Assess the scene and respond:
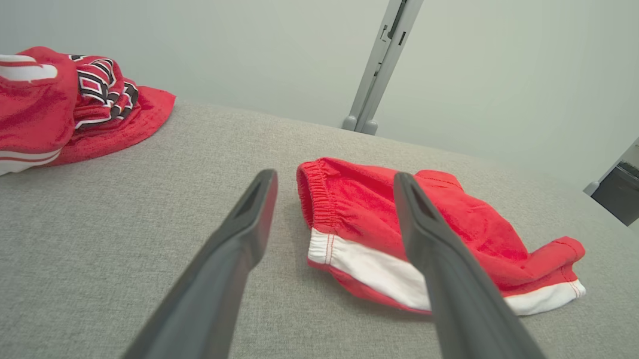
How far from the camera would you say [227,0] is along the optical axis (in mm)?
648

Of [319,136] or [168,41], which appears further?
[168,41]

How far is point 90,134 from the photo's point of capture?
0.911 feet

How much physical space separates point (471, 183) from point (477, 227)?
0.575ft

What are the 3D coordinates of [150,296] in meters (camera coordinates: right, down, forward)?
(-0.114, 0.079, 0.200)

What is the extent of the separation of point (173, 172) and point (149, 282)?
118 mm

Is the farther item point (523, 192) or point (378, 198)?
point (523, 192)

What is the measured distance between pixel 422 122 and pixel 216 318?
93.3 centimetres

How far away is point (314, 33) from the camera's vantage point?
710 mm

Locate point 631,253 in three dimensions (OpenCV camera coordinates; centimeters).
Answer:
(49.6, 12.0, 43.0)

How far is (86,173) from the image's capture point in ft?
0.862

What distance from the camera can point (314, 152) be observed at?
0.390 meters

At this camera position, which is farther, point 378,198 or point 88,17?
point 88,17

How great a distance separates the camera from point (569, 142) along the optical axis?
3.167 feet

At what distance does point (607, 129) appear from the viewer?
934 mm

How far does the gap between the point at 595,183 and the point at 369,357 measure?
53.65 inches

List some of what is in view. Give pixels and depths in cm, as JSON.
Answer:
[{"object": "black bin", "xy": [631, 199], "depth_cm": 103.9}, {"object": "garment", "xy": [22, 109], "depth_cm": 20.3}]

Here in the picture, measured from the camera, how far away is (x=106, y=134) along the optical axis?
28.5cm
